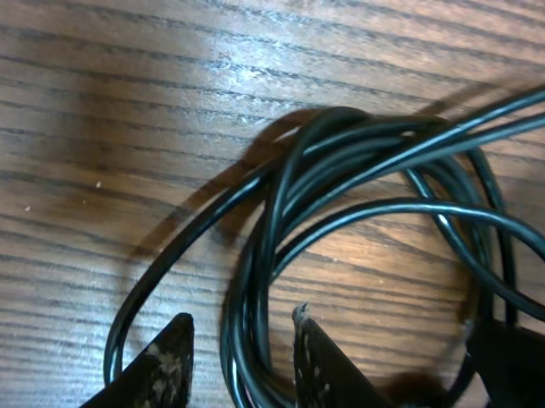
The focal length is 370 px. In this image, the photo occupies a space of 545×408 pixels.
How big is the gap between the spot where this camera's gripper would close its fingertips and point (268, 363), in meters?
0.025

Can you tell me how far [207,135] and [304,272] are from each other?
2.21 inches

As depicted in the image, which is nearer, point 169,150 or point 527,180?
point 169,150

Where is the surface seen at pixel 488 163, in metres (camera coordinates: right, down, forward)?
(0.074, -0.014, 0.131)

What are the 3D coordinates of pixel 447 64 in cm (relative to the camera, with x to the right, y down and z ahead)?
(5.5, -4.5, 12.0)

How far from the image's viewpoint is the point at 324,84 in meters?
0.110

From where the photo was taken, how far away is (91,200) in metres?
0.099

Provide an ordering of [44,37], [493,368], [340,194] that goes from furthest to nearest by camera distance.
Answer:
[493,368] → [340,194] → [44,37]

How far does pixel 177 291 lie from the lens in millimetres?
114

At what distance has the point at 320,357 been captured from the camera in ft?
0.234

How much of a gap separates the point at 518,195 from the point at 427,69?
0.064 meters

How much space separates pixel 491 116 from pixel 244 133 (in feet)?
0.270

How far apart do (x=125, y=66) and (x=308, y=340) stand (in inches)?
3.18

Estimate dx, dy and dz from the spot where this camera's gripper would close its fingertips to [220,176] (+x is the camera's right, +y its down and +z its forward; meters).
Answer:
(-0.009, -0.042, 0.013)

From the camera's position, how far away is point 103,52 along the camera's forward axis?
0.090 metres

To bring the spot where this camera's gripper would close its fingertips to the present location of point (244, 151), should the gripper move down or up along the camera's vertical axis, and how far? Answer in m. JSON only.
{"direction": "up", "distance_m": 0.049}

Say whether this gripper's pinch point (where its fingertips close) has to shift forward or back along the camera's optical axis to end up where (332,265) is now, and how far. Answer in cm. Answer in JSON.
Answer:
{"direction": "forward", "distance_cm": 3.3}

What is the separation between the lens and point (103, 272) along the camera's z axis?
10.5 centimetres

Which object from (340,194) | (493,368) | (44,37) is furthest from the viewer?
(493,368)

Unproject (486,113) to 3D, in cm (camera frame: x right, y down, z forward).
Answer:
(7.0, -3.0, 12.4)

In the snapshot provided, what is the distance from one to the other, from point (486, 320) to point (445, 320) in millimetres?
14

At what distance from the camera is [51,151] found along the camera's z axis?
0.093m

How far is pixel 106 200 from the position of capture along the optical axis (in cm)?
10.0

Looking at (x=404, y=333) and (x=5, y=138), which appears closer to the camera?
(x=5, y=138)

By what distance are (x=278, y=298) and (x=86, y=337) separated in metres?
0.062

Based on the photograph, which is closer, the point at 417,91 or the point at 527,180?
the point at 417,91

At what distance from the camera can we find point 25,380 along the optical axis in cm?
10.7
